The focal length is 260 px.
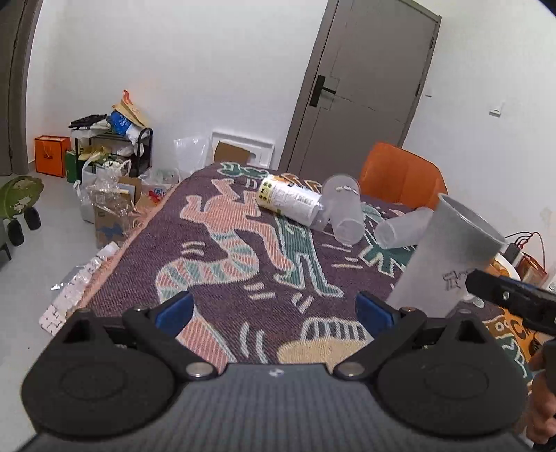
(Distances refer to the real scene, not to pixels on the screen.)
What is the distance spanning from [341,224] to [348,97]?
153.4 centimetres

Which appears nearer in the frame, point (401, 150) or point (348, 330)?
point (348, 330)

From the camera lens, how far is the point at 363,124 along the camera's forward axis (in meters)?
1.68

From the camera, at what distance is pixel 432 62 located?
135.4 centimetres

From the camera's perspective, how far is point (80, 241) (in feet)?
3.89

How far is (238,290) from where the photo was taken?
0.29 metres

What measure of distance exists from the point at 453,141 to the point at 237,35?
1.52m

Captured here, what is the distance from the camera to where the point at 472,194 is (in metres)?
1.02

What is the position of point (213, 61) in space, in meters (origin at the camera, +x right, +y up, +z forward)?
(-0.421, 1.152, 1.433)

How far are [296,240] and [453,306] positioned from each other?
0.848 ft

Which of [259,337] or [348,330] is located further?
[348,330]

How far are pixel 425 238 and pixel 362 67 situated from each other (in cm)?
175.9

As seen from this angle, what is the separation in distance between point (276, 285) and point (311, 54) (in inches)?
66.32

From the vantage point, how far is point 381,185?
908 millimetres

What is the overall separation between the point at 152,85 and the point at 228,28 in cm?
66.8

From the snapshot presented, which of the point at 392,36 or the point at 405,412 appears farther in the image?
the point at 392,36

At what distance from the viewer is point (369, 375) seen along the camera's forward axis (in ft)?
0.19

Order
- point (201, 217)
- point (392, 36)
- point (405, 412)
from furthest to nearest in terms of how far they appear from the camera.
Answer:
point (392, 36)
point (201, 217)
point (405, 412)

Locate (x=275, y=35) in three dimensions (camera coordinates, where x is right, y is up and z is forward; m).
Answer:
(-0.001, 1.303, 1.356)

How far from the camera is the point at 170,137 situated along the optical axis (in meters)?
1.70

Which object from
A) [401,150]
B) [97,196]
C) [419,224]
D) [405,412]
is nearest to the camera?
[405,412]

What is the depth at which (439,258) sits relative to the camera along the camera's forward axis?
0.19m

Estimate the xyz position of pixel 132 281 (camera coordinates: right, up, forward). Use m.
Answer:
(-0.160, -0.055, 0.254)
